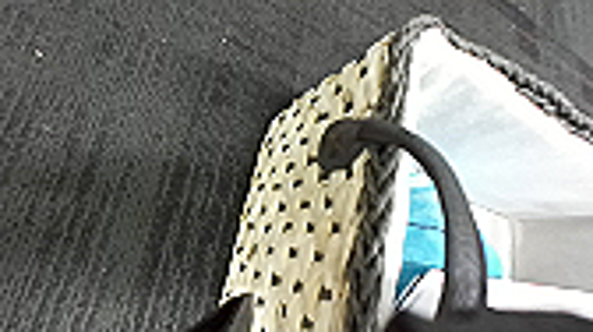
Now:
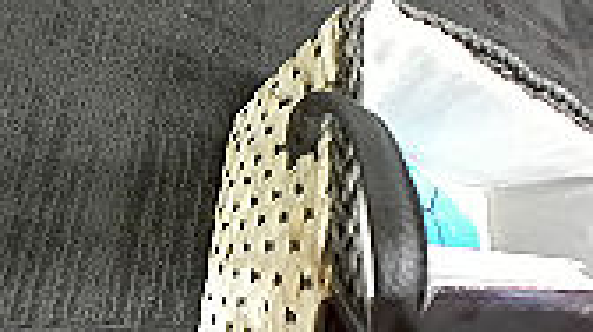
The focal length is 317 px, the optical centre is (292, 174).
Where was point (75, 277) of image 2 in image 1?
[96, 294]
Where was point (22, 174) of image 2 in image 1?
[58, 188]
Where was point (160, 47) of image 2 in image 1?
[199, 71]
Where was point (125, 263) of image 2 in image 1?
[145, 283]
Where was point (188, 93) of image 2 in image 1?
[222, 117]
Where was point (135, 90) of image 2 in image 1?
[172, 111]
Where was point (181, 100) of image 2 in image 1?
[215, 124]
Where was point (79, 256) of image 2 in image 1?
[101, 273]
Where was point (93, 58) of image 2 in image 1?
[136, 78]
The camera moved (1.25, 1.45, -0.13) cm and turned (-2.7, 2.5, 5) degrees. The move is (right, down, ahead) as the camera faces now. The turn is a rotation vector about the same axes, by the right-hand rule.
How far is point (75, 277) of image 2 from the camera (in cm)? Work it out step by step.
Match in image 1: (96, 294)
Lens distortion: small
Corrected for the turn = (96, 294) rotated by (2.7, -2.5, -5) degrees = (91, 298)
Shift in y = 298 - 277 = 21 px
Pixels from centre = 298 - 174 = 124 px
Depth = (focal length * move down - pixels from centre * move ahead) / shift = (317 * 1.45 - 124 * (-0.13)) / 21 = (459.65 - (-16.12)) / 21 = 475.77 / 21 = 22.7 cm
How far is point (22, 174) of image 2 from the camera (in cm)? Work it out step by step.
Match in image 1: (58, 188)
Lens distortion: small
Corrected for the turn = (58, 188) rotated by (2.7, -2.5, -5) degrees = (38, 195)
Shift in y = 195 - 174 = 21 px
Pixels from centre = 195 - 174 = 21 px
Depth = (focal length * move down - pixels from centre * move ahead) / shift = (317 * 1.45 - 21 * (-0.13)) / 21 = (459.65 - (-2.73)) / 21 = 462.38 / 21 = 22.0 cm
